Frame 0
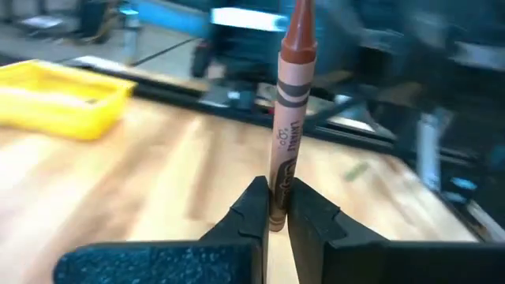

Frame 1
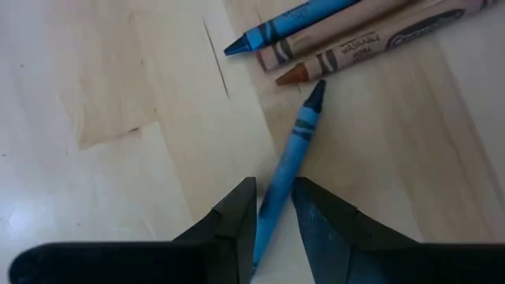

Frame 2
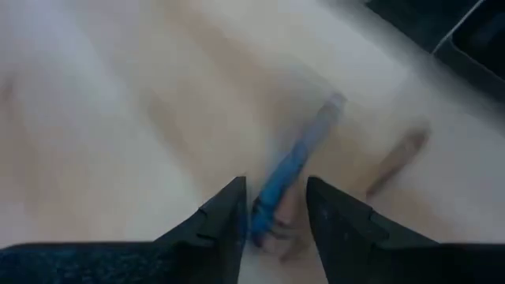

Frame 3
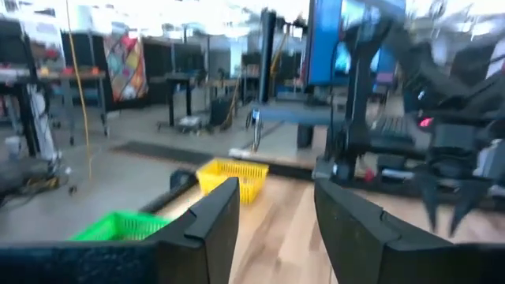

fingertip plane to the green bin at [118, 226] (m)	0.26
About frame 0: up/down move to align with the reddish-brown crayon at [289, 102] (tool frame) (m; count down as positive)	-0.04
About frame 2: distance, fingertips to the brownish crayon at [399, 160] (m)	0.05
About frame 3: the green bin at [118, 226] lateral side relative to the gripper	left
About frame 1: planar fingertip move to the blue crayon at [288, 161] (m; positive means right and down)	(0.00, -0.02)
